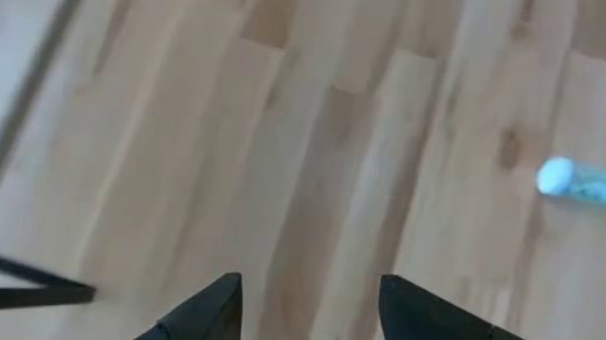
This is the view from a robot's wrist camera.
how far ahead along the gripper direction is the white cap seen at <555, 176>
[centimetres] Roughly is fine. Along the tool axis, the white cap seen at <555, 176> sits beyond the tool tip by 19 cm.
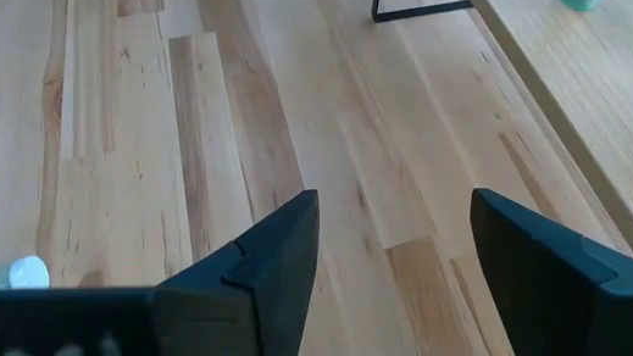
how far ahead along the gripper direction is the white cap seen at <29, 276>
[centimetres] Roughly is fine. Along the tool axis, the white cap seen at <29, 276> sits beyond the tool tip by 10 cm.
